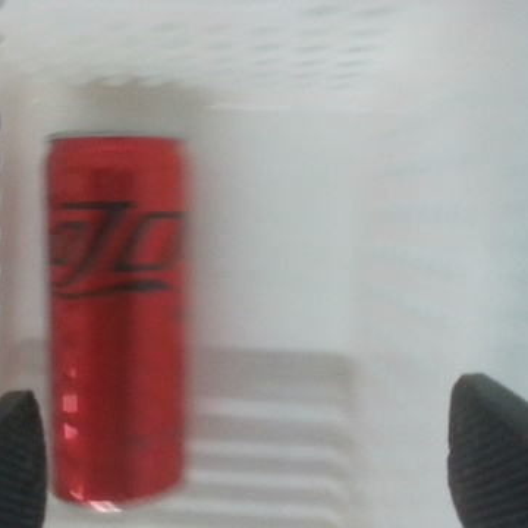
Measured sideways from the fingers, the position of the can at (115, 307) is 45 millimeters left.
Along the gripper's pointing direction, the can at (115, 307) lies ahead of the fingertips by 112 millimeters.
